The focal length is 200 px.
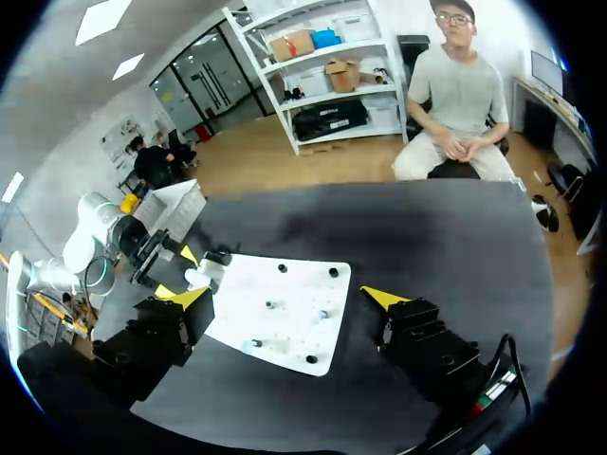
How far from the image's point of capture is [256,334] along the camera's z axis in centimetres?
24.9

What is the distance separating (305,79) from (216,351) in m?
1.811

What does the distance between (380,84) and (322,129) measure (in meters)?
0.728

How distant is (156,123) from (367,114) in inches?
165.64

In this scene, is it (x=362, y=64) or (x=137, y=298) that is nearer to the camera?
(x=137, y=298)

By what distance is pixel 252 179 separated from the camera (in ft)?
6.718

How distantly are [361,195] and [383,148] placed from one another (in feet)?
5.196

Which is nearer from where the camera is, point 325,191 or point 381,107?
point 325,191

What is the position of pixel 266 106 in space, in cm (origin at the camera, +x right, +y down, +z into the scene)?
(-50.8, -220.2, 339.3)

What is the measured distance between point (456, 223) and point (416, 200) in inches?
3.31

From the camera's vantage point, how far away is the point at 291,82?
5.487 ft

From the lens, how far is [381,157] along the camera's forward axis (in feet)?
5.090

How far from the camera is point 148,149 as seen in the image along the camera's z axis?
6.631 feet

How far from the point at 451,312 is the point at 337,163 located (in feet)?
5.505

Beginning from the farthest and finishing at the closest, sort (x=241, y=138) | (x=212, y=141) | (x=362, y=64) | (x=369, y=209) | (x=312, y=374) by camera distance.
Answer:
(x=212, y=141), (x=241, y=138), (x=362, y=64), (x=369, y=209), (x=312, y=374)

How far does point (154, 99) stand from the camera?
305.9 centimetres

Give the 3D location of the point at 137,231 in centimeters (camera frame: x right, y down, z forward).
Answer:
(-28.0, 1.9, 28.5)

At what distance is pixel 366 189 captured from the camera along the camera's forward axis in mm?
361

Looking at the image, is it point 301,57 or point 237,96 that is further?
point 237,96

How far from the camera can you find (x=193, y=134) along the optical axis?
4.001m

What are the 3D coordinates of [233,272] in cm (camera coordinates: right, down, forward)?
(-10.5, 9.2, 34.0)

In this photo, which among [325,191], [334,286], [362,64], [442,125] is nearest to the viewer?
[334,286]

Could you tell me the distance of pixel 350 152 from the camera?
175.8cm
